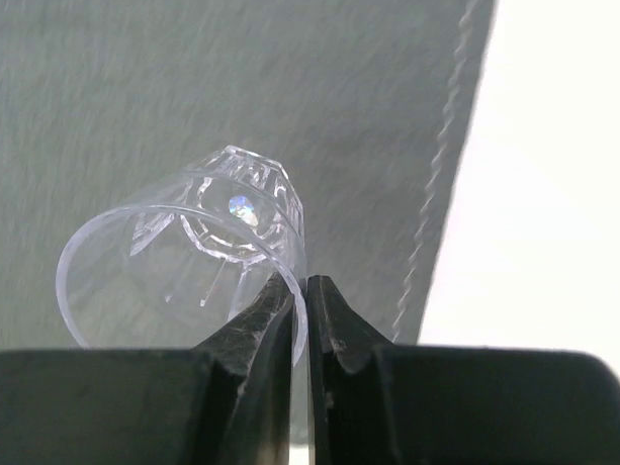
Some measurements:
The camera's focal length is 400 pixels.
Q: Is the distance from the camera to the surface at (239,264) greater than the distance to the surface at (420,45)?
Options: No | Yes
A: No
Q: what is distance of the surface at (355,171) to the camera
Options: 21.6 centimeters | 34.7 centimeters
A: 34.7 centimeters
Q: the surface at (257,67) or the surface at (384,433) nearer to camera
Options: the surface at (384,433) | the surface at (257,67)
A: the surface at (384,433)
